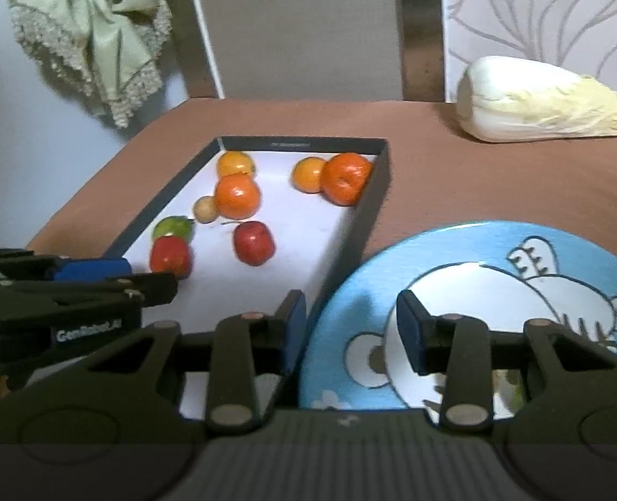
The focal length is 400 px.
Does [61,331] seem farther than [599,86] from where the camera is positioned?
No

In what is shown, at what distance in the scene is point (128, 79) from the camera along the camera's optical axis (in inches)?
19.47

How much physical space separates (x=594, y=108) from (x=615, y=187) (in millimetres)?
88

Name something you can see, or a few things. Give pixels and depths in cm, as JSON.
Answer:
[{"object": "empty blue cartoon plate", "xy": [452, 259], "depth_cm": 24.0}]

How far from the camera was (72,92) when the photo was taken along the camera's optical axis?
552 millimetres

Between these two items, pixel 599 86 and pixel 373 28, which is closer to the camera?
pixel 599 86

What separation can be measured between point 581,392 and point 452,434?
2.4cm

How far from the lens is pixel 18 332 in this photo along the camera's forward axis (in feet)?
0.352

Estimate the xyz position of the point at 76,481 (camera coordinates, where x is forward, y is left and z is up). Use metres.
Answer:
(0.042, 0.032, -0.033)

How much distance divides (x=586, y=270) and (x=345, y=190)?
0.603 feet

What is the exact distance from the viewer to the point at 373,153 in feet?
1.067

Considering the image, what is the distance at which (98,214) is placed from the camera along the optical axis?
1.297ft

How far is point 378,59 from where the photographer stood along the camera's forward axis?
0.466m

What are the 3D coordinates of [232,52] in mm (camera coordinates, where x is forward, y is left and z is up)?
(520, 114, 280)

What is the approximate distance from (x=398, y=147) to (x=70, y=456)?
0.380 m

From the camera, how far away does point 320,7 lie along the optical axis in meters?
0.440

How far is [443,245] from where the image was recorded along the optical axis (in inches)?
9.41

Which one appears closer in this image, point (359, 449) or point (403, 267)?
point (359, 449)
